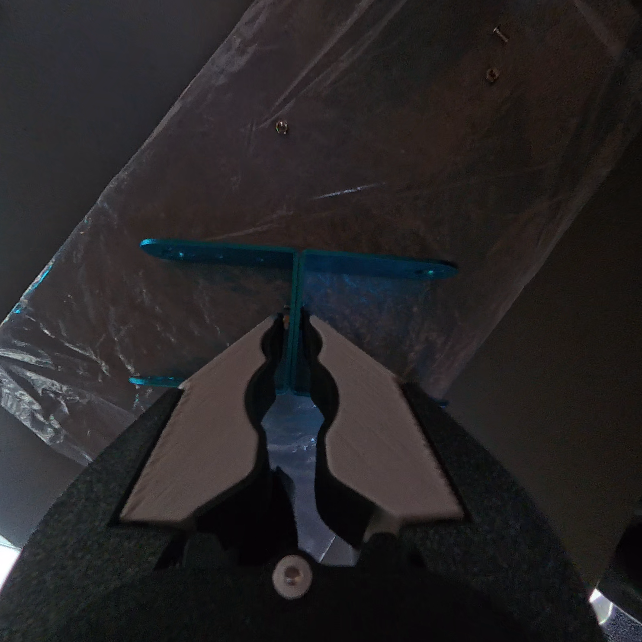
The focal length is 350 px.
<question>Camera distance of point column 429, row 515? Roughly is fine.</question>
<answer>6 centimeters</answer>
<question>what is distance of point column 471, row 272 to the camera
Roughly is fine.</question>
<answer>17 centimeters</answer>
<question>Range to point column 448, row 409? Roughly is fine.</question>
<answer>16 centimeters</answer>
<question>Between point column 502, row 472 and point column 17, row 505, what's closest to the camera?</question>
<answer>point column 502, row 472</answer>
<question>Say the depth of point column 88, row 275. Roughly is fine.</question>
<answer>15 centimeters</answer>
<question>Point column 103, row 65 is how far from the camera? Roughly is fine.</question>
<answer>16 centimeters</answer>
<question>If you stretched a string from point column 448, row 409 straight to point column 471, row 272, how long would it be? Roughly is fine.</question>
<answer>6 centimeters</answer>
